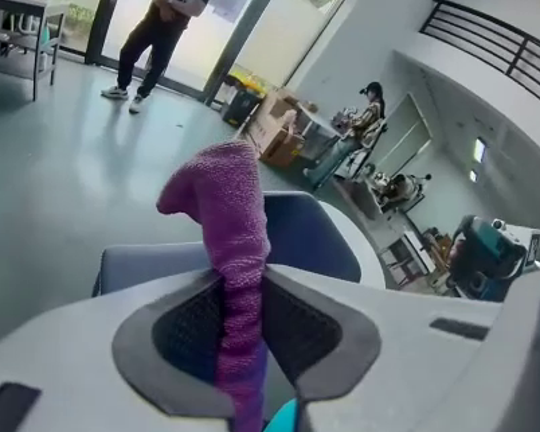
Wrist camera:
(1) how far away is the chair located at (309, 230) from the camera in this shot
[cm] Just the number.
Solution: 54.0
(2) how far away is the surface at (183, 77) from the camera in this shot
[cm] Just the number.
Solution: 200.0
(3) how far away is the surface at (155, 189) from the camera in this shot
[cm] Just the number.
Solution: 117.7
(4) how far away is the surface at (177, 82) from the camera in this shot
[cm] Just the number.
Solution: 199.4
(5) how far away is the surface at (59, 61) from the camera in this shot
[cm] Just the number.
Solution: 102.1
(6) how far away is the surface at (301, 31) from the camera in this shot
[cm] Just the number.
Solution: 202.2
